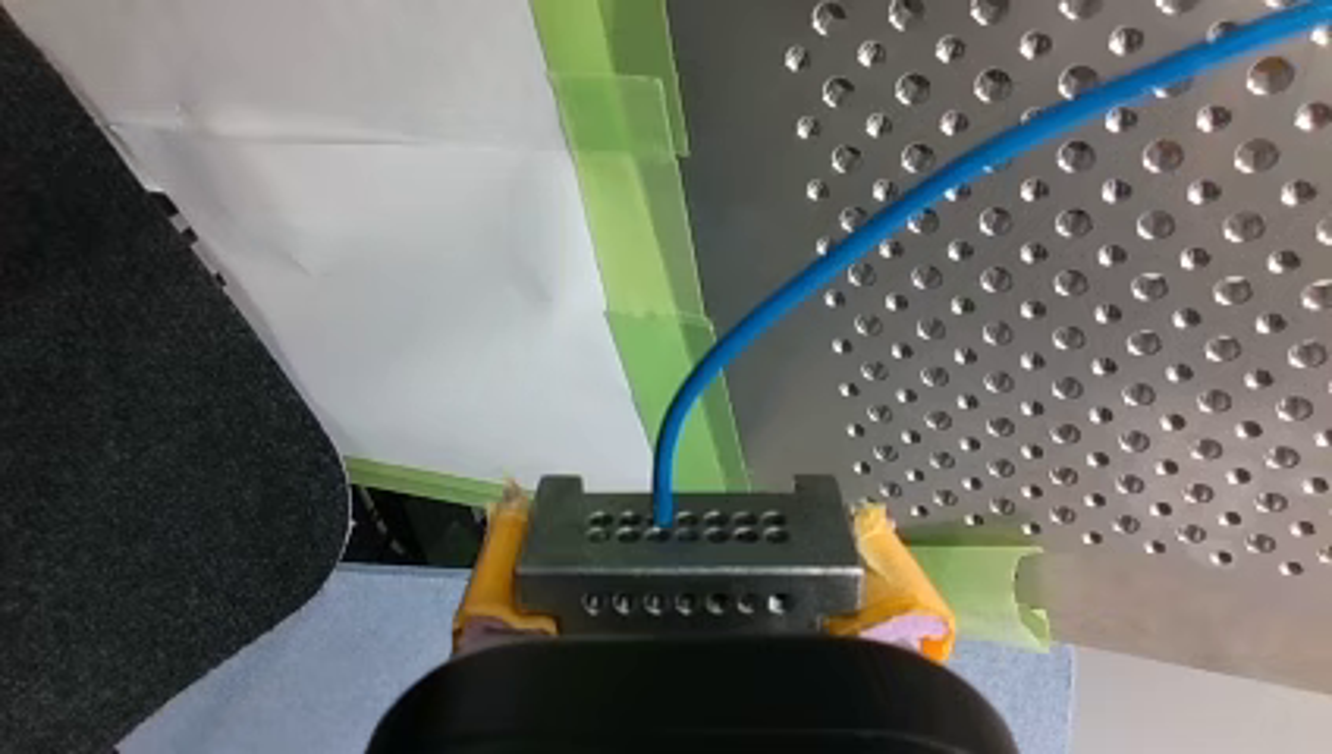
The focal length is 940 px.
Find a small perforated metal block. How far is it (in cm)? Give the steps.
Position in the image: (752, 570)
Opposite edges: (523, 556), (856, 556)
Apparent size = 856 - 523 = 333 px
True size ~ 4.0 cm
Distance = focal length * true size / apparent size = 940 * 4.0 / 333 = 11.3 cm
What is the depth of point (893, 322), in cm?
30.4
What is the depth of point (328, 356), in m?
0.47
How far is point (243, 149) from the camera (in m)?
0.40
